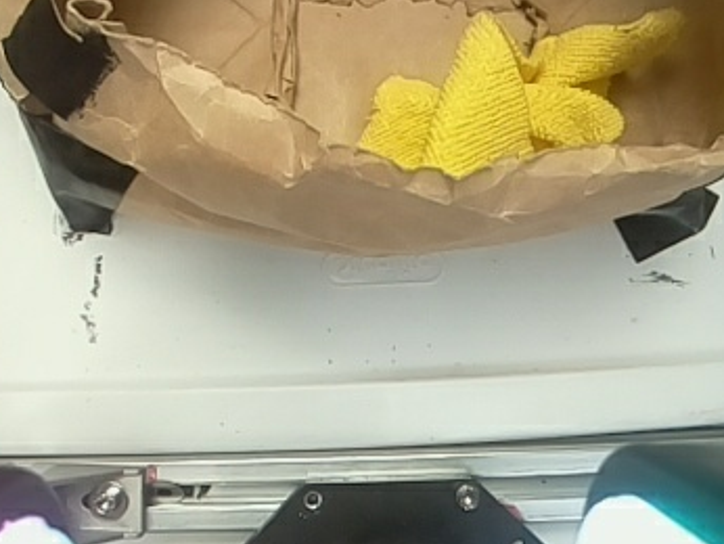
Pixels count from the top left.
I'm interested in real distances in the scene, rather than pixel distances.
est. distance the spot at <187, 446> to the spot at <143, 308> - 5.9 cm
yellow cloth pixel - <505, 101>
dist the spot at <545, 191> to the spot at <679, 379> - 16.3 cm
